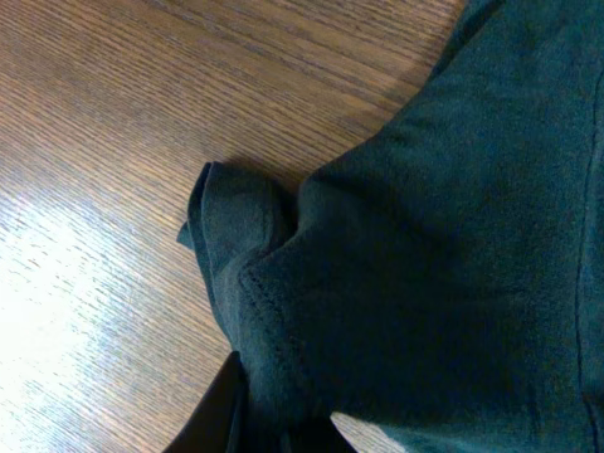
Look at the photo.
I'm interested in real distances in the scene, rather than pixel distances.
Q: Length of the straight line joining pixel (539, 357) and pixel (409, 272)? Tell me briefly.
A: I get 5.8 centimetres.
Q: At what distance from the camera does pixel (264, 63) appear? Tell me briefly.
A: The camera is 16.1 centimetres from pixel (264, 63).
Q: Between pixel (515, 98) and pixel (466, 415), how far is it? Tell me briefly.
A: approx 11.7 centimetres
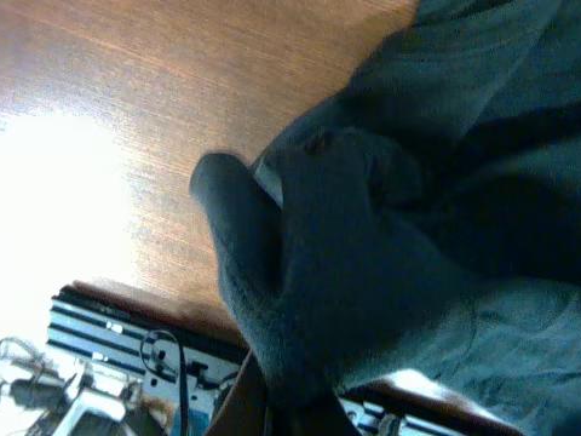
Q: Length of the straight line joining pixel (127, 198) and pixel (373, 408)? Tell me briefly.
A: I get 29.2 centimetres.
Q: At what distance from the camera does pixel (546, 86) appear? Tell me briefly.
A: The camera is 26.7 centimetres from pixel (546, 86).
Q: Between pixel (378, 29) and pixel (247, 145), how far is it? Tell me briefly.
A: approx 12.3 centimetres
